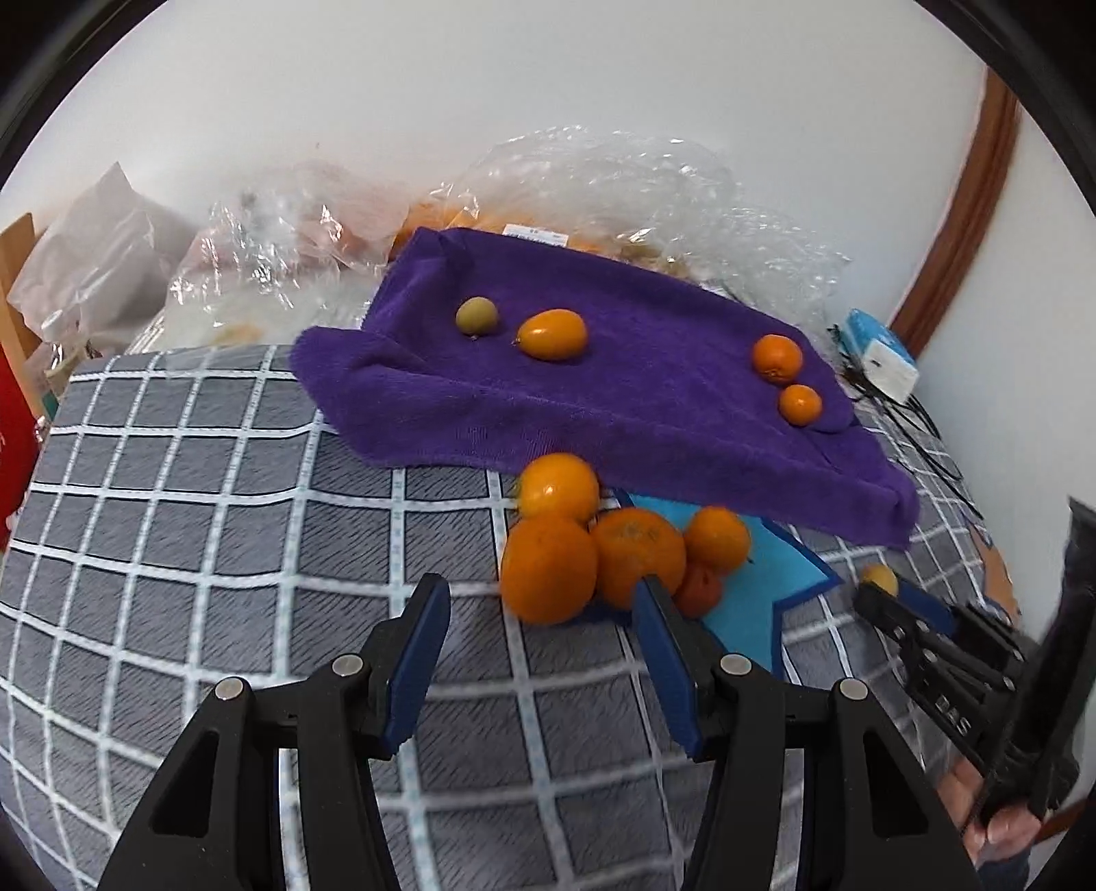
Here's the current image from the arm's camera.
- Does the width of the large round orange seen at (549, 558) exceed 1.8cm? (yes/no)
- yes
- Distance, the purple towel seen at (664, 404) to the grey checked cover seen at (199, 533)?
- approx. 25.7cm
- Which would the camera see as farther away: the purple towel or the large round orange seen at (549, 558)?
- the purple towel
